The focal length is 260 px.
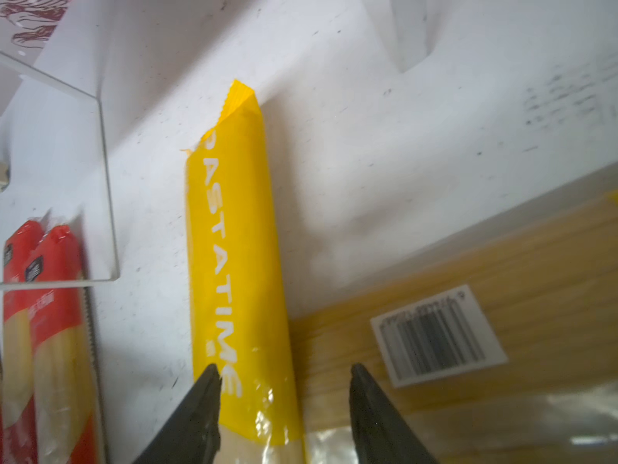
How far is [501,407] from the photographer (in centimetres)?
8.9

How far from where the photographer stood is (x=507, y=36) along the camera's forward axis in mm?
118

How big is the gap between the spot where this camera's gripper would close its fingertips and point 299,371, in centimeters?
3.3

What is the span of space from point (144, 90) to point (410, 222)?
26.9 centimetres

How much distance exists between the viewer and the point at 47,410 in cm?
21.9

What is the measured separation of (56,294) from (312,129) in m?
0.29

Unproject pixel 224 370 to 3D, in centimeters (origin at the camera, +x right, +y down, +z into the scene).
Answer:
(-4.1, 6.2, 12.3)

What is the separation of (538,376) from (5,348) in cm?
48.3

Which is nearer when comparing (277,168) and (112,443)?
(277,168)

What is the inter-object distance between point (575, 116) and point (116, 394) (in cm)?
34.5

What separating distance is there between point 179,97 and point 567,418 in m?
0.28

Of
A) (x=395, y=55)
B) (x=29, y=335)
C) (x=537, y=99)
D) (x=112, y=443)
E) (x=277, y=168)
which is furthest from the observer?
(x=29, y=335)

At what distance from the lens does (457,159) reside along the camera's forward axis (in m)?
0.12

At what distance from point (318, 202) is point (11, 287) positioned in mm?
226

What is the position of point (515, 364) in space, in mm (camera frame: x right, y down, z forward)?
(64, 39, 89)

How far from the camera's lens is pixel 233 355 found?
0.394 ft

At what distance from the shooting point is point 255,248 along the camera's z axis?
121 mm

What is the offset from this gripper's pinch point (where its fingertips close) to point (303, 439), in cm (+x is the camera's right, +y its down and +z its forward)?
(0.7, 3.5, 2.0)

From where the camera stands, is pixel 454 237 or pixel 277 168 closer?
pixel 454 237

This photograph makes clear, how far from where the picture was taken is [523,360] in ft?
0.29

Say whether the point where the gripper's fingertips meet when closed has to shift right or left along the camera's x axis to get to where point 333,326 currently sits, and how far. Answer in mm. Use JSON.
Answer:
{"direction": "right", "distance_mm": 20}

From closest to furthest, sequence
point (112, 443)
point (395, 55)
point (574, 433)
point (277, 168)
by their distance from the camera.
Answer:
1. point (574, 433)
2. point (395, 55)
3. point (277, 168)
4. point (112, 443)

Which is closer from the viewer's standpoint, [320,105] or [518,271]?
[518,271]

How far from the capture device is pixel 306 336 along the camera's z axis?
12.8 cm

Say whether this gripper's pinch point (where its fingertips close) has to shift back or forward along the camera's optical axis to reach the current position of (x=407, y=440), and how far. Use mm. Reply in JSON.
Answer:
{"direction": "back", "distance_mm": 29}

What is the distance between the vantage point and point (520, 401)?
3.44 inches

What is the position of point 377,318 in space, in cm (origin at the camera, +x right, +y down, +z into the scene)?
(2.8, 3.4, 11.3)
